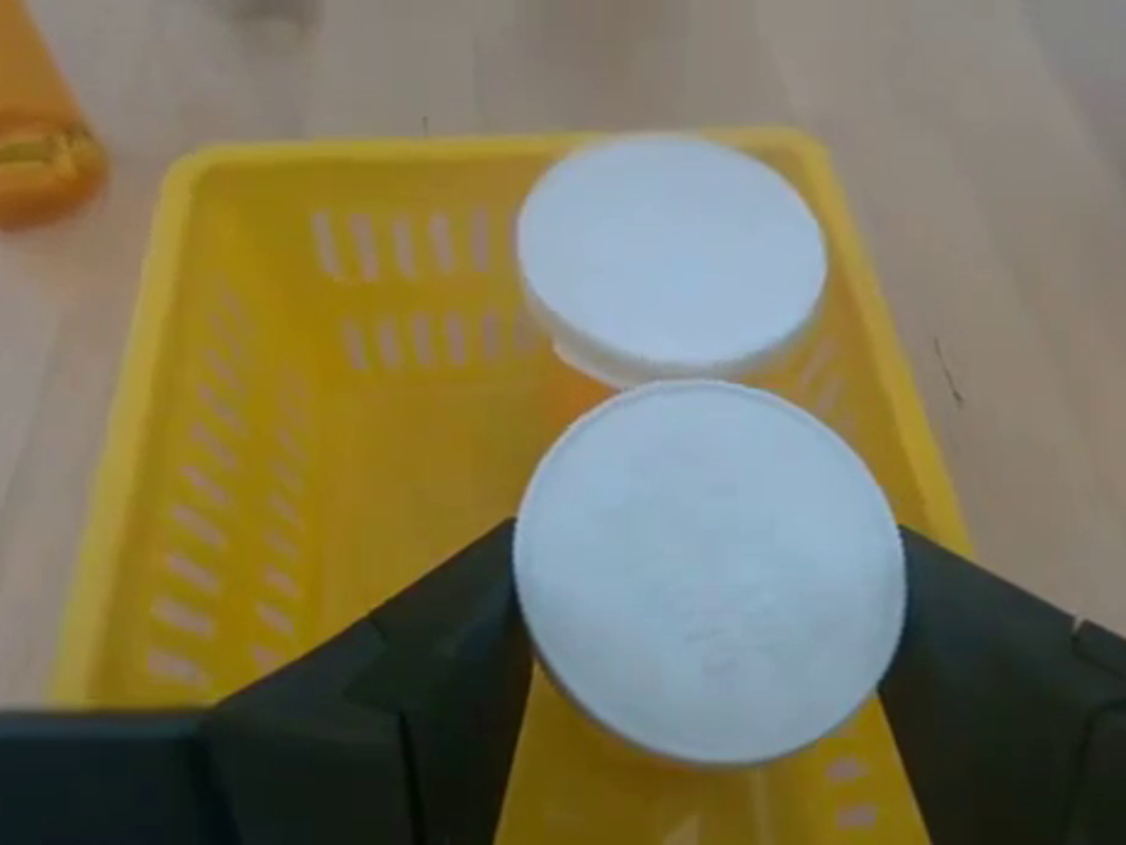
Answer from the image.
toward the white cap at <712, 547>, the camera-relative depth direction for the basket at <328, 435>: closer
For the white cap at <712, 547> to get to the basket at <328, 435>, it must be dragged across the image to the left.
